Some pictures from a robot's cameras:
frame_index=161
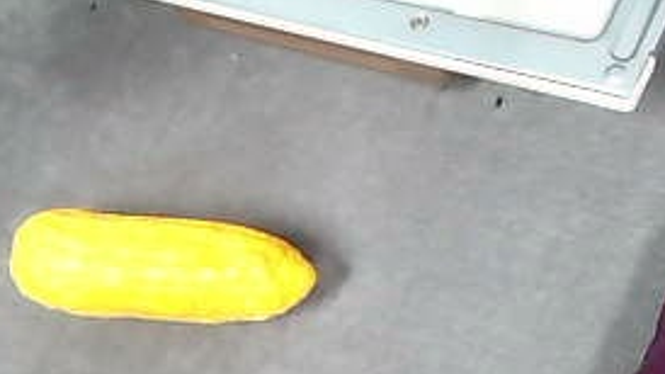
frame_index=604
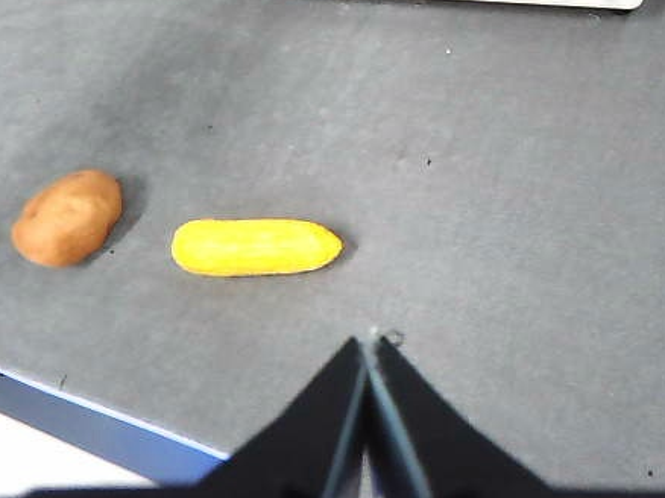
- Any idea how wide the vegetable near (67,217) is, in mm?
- About 67 millimeters
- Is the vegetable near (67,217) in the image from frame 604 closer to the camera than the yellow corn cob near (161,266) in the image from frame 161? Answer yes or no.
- No
